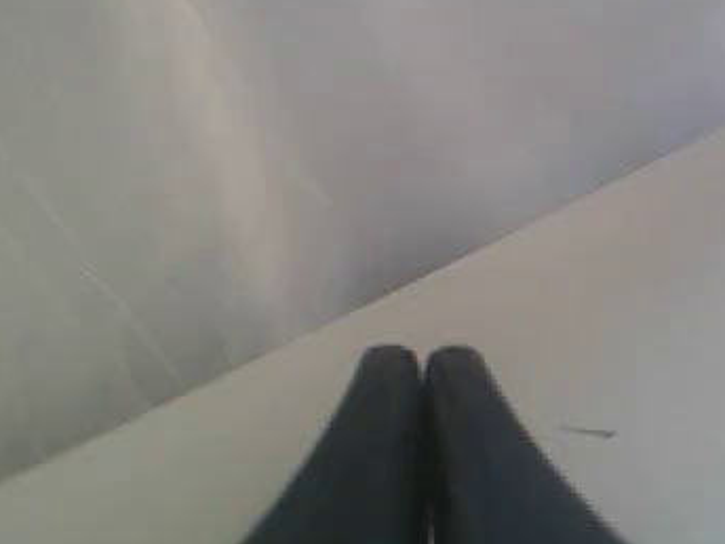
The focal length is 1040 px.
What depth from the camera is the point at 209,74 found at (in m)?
0.778

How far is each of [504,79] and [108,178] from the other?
1.038 ft

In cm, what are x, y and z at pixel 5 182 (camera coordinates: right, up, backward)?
(-27.8, 7.1, -82.1)

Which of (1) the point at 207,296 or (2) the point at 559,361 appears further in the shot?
(1) the point at 207,296

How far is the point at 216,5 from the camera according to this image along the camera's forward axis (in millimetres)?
757

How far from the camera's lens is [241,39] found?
0.765 metres

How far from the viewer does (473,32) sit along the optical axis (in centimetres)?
74.8

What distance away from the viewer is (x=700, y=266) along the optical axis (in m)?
0.566

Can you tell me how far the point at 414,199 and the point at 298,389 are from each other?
0.605 ft

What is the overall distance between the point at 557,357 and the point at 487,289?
0.124 m

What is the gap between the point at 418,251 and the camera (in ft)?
2.654

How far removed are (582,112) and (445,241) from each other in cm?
14.4

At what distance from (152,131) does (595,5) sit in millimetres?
347

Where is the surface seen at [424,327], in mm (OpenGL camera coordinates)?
(40, -36, -676)

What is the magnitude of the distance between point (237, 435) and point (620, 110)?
0.355m

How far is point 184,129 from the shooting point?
2.611 feet

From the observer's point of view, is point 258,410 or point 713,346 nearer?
point 713,346

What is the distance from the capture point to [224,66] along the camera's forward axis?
77.5 centimetres

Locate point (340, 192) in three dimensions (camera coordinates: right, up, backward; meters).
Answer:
(-0.017, 0.061, -0.801)

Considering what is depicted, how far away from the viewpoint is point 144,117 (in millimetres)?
795
